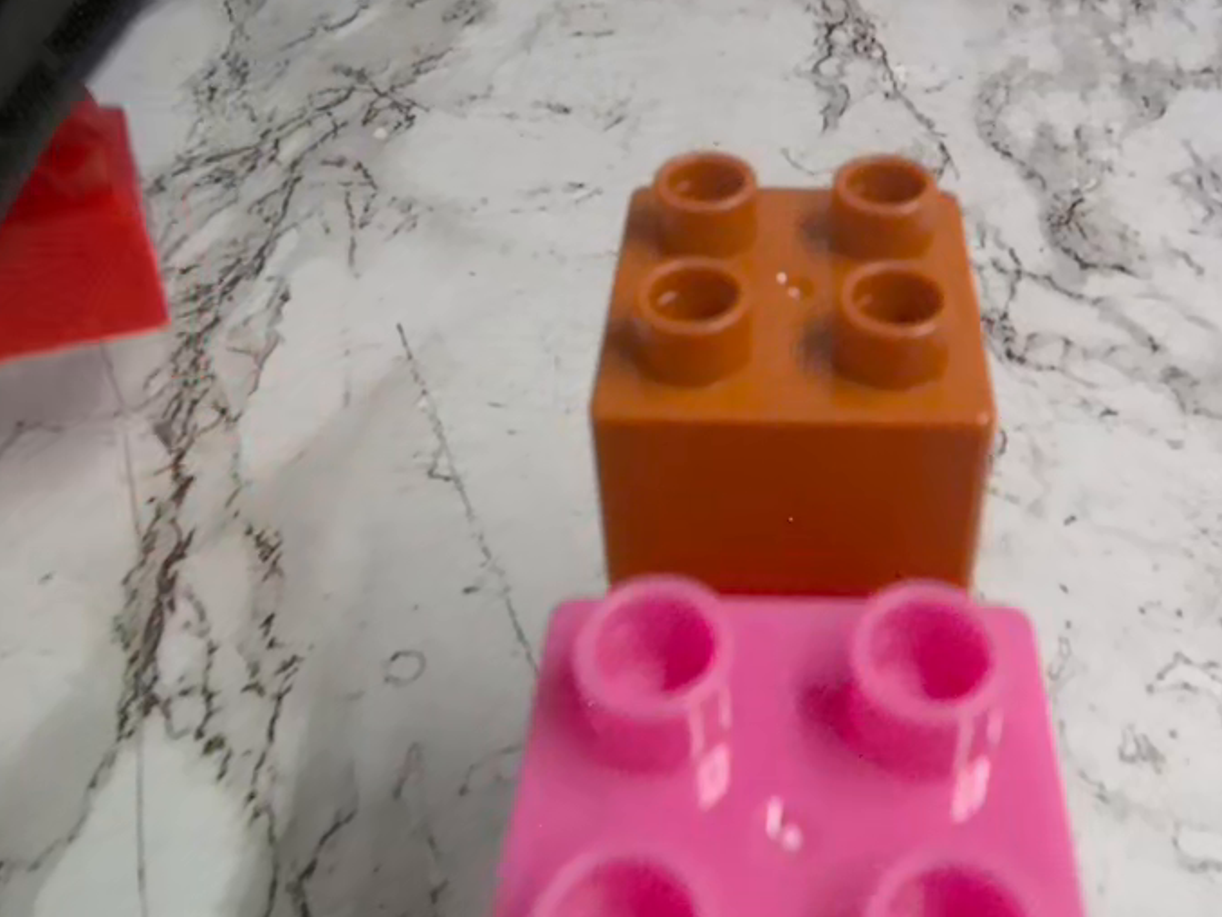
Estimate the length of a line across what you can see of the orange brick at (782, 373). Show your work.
Real size ~ 3.0 cm
Endpoints: (598, 372), (990, 376)
Size in the image = sqrt((990 - 598)**2 + (376 - 372)**2) = 392 px
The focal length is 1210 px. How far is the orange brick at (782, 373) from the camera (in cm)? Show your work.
Depth = focal length * real size / size in the image = 1210 * 3.0 / 392 = 9.3 cm
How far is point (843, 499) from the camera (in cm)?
9.3
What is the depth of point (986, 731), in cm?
7.4
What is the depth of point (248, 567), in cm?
15.8
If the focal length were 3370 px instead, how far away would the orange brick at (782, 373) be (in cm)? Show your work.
Depth = focal length * real size / size in the image = 3370 * 3.0 / 392 = 25.8 cm
